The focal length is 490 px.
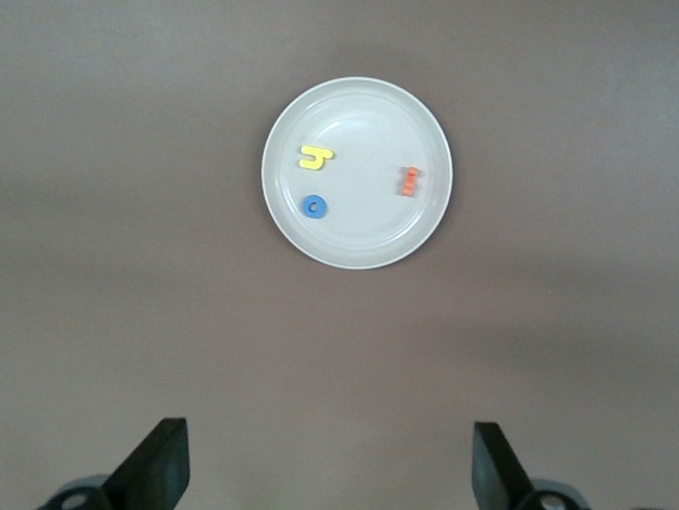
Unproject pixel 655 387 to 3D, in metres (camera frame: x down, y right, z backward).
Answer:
(0.160, 0.382, -0.561)

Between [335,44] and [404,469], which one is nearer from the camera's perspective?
[335,44]

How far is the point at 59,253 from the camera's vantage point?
0.58m

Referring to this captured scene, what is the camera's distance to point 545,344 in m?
0.56

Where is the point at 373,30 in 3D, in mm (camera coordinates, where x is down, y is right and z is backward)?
(-228, 35, -492)

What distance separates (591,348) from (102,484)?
56.7cm

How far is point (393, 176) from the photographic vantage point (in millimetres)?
522

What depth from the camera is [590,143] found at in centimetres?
49.9

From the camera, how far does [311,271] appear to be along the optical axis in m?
0.56

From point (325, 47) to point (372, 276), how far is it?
9.89 inches

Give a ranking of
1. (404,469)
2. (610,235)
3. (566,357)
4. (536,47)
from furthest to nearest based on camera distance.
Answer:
(404,469) → (566,357) → (610,235) → (536,47)

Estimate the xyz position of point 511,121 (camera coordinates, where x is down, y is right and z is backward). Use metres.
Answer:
(-0.141, 0.181, -0.501)

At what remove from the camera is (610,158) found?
50.1 cm

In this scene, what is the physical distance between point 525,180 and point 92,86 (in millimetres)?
476

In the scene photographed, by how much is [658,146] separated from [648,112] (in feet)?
0.12

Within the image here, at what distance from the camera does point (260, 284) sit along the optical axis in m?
0.57

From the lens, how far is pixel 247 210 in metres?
0.55

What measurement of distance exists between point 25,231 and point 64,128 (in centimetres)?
13.3

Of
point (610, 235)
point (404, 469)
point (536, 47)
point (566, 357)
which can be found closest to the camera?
point (536, 47)

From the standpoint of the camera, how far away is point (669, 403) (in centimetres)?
56.4

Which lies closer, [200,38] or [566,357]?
[200,38]

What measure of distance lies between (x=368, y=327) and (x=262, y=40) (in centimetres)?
33.4

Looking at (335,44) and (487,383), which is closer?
(335,44)
